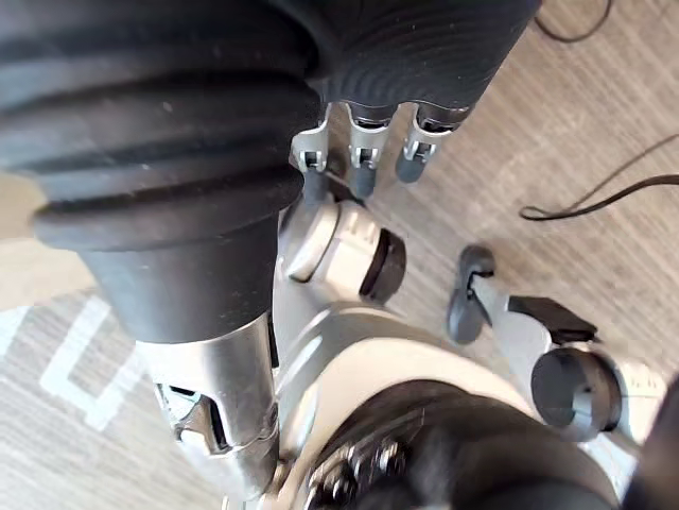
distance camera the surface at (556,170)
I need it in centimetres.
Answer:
55.5
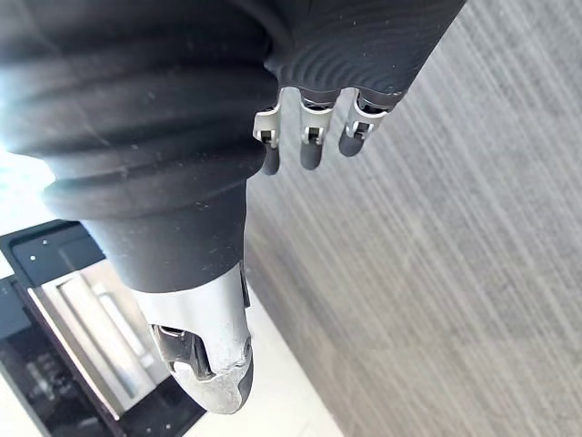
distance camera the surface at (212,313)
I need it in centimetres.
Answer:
7.3
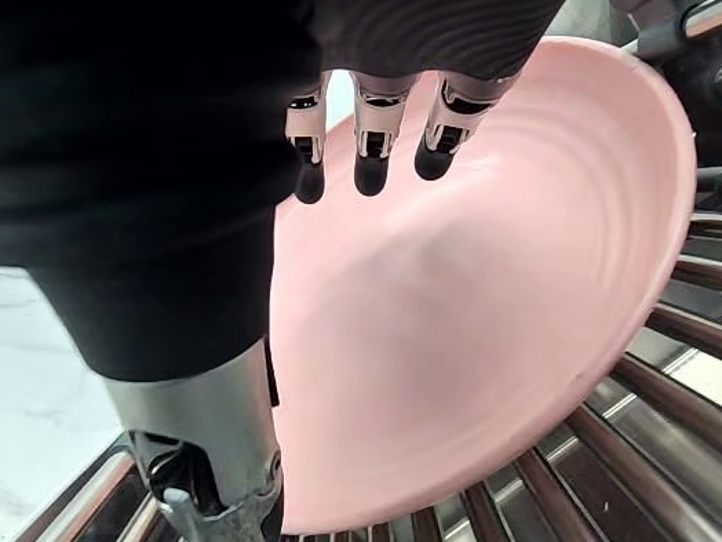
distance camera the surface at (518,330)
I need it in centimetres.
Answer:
13.3
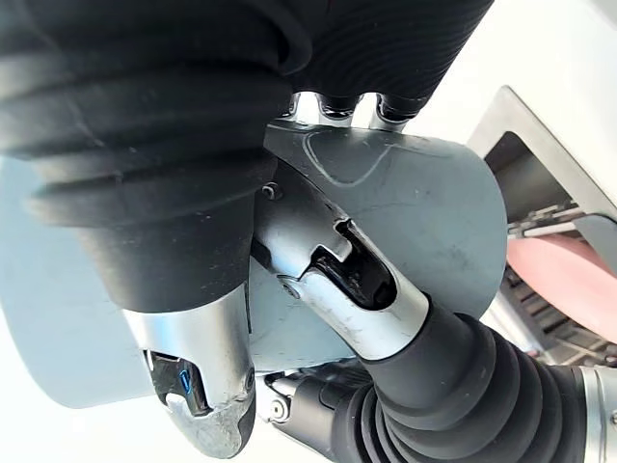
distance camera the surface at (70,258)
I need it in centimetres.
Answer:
8.0
